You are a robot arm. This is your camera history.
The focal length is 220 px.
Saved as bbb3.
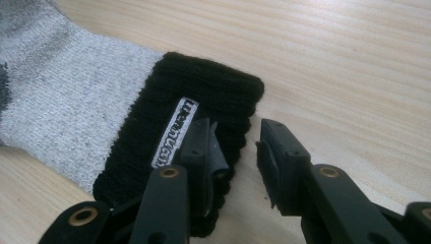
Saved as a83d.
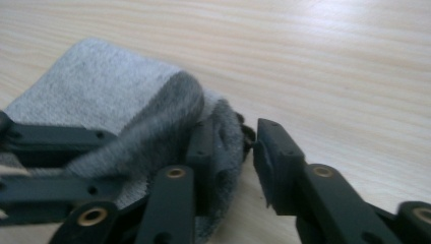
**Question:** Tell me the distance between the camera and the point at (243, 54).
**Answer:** 188 mm

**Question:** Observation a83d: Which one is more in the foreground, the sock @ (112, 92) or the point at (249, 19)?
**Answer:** The sock @ (112, 92)

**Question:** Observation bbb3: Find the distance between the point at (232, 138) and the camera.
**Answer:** 111 mm

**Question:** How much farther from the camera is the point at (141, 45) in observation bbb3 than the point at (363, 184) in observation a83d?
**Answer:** 49 mm

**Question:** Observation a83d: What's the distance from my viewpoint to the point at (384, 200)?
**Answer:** 124 mm

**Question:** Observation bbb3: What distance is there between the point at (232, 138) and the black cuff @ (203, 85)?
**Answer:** 37 mm

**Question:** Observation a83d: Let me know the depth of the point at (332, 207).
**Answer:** 55 mm

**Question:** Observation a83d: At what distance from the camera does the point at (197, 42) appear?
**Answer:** 207 mm

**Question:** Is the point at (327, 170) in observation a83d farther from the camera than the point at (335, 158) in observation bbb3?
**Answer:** No

